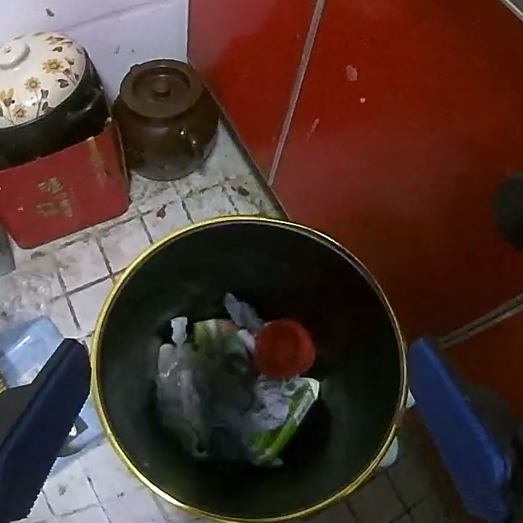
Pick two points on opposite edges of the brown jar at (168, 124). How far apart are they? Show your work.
True size ≈ 24.8 cm
Opposite edges: (150, 61), (184, 175)
Size in pixels = √((184 - 150)² + (175 - 61)²) = 119 px
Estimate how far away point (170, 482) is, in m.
0.30
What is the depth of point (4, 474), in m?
0.06
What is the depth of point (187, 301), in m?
0.47
